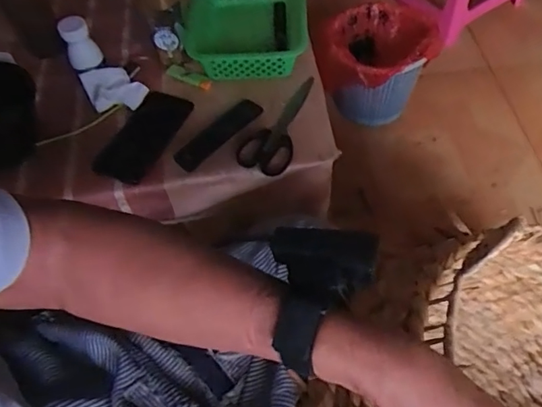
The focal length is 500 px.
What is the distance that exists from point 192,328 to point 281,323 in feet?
0.218

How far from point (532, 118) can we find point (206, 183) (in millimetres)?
920

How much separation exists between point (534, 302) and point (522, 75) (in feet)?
2.753

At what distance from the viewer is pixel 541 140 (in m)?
1.183

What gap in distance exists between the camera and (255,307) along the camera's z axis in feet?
1.013

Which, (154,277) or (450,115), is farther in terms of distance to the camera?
(450,115)

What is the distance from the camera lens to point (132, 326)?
35.2 cm

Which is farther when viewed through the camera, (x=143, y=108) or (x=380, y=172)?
(x=380, y=172)

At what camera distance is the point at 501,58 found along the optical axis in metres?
1.337

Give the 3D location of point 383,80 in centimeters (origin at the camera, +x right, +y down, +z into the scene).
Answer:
(25.0, -27.2, 110.1)

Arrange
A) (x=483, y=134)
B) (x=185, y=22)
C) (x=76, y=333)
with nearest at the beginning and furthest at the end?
(x=76, y=333) → (x=185, y=22) → (x=483, y=134)

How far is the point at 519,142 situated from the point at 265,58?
0.716 m

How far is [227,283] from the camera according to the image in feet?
1.044

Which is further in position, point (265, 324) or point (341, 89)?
point (341, 89)

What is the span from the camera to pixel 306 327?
0.298 metres

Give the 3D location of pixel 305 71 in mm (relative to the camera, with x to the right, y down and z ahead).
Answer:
(54, -206, 778)

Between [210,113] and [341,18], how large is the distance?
618 mm

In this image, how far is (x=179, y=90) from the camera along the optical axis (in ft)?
2.557

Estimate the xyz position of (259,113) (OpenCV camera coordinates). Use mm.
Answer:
(-17, -132, 734)

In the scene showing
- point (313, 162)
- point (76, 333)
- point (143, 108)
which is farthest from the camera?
point (143, 108)

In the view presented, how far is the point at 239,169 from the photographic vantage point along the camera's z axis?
0.691 m

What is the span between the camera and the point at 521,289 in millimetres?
688

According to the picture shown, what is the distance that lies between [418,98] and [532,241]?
76.5 centimetres
